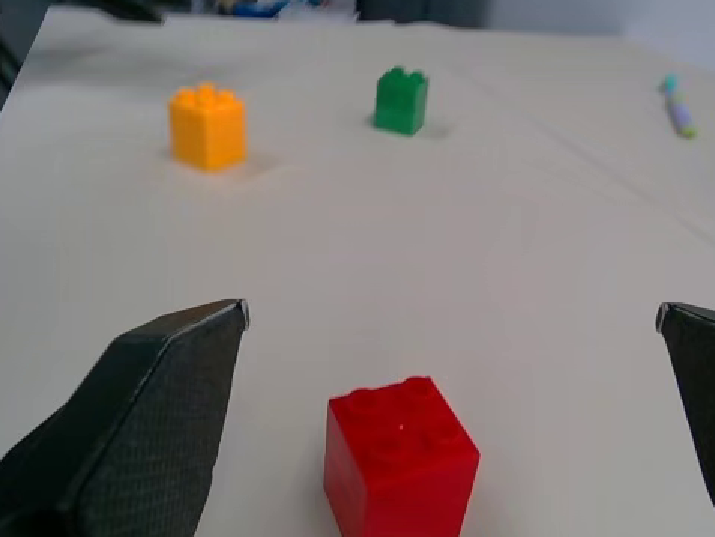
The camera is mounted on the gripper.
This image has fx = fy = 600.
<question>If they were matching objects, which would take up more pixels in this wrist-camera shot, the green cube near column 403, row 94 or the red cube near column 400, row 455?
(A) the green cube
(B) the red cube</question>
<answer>B</answer>
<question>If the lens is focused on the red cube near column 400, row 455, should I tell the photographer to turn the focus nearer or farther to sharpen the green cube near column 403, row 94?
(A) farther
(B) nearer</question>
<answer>A</answer>
